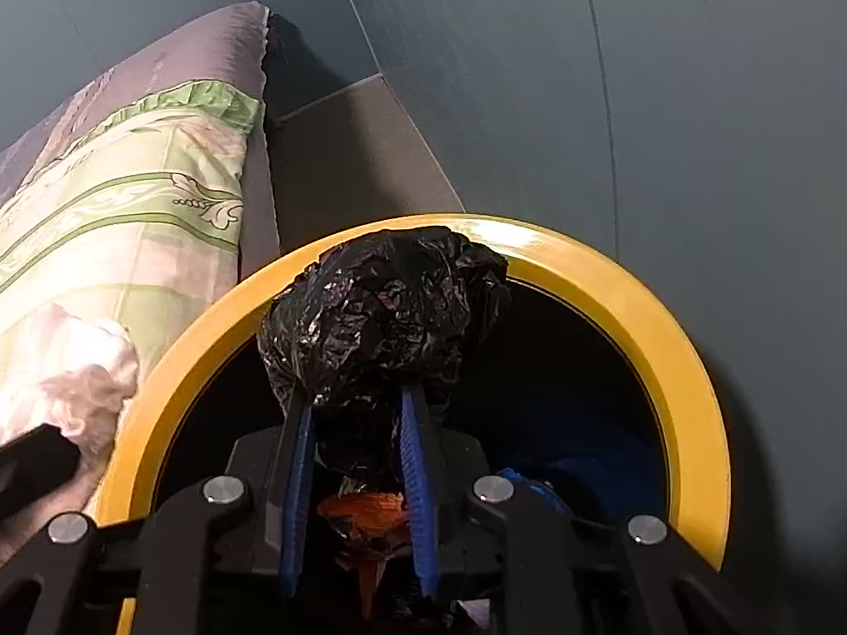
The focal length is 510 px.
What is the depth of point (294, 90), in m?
1.73
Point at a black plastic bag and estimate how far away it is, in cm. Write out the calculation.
Location: (388, 311)
Edges: (290, 287), (454, 384)
Apparent size = √((454 - 290)² + (384 - 287)²) = 191 px
Actual size ≈ 4.7 cm
Depth = focal length × actual size / apparent size = 510 × 4.7 / 191 = 12.5 cm
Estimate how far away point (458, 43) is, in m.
0.53
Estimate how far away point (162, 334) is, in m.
0.38
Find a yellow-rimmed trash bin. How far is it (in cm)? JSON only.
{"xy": [605, 318], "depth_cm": 19.5}
